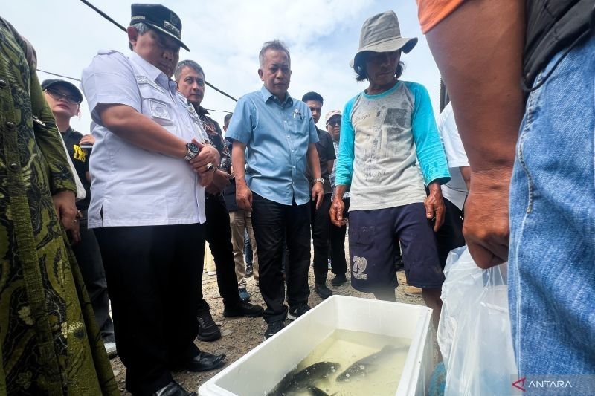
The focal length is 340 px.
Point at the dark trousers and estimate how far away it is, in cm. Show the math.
Position in the image: (153, 296)
Edge pixels: (152, 391), (153, 226)
Span in the image = √((153 - 152)² + (391 - 226)²) = 165 px
Actual span ≈ 64.3 cm
Depth = focal length × actual span / span in the image = 340 × 64.3 / 165 = 132.5 cm
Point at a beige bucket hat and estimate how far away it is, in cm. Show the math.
Position in the image: (382, 36)
Edge pixels: (359, 40), (416, 37)
Span in the image = √((416 - 359)² + (40 - 37)²) = 57 px
Actual span ≈ 28.2 cm
Depth = focal length × actual span / span in the image = 340 × 28.2 / 57 = 168.2 cm
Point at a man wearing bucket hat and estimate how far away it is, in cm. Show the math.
Position in the image: (391, 169)
Edge pixels: (380, 13), (393, 299)
Span in the image = √((393 - 380)² + (299 - 13)²) = 286 px
Actual span ≈ 143.6 cm
Depth = focal length × actual span / span in the image = 340 × 143.6 / 286 = 170.7 cm
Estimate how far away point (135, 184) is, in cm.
130.7
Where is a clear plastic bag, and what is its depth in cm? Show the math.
Position in the image: (476, 328)
Edge pixels: (465, 247), (482, 394)
Span in the image = √((482 - 465)² + (394 - 247)²) = 148 px
Actual span ≈ 41.4 cm
Depth = focal length × actual span / span in the image = 340 × 41.4 / 148 = 95.1 cm
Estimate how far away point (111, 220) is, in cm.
126.7
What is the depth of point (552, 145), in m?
0.571
